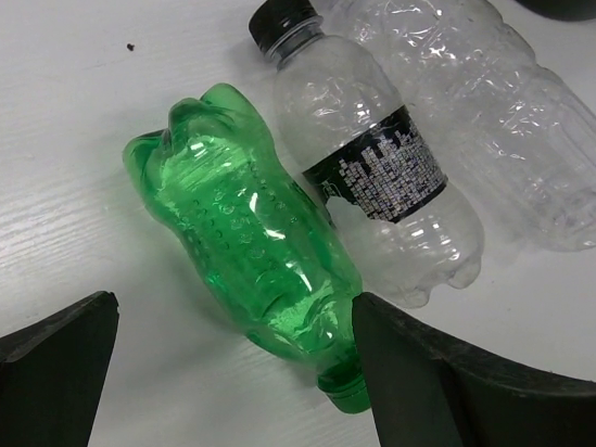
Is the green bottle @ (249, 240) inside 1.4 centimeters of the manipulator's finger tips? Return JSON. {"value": false}
